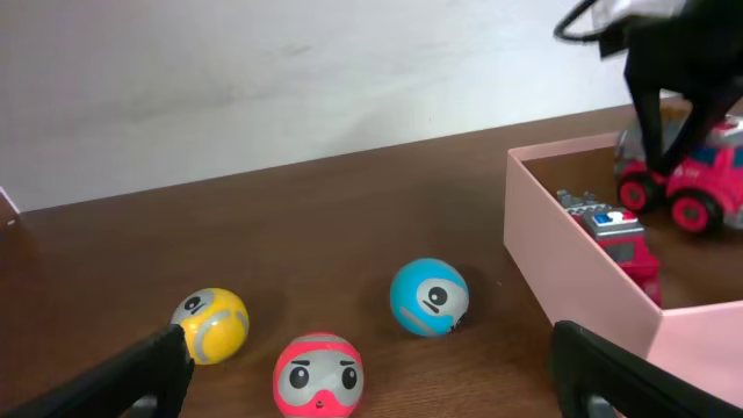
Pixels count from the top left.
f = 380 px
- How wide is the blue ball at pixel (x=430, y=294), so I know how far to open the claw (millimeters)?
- roughly 56 mm
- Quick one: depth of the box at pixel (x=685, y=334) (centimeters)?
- roughly 17.3 cm
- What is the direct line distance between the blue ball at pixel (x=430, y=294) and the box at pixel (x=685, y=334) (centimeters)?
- roughly 13.9 cm
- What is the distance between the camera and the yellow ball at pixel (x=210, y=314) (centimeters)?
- roughly 27.7 cm
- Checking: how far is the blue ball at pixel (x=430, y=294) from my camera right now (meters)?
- roughly 0.263 m
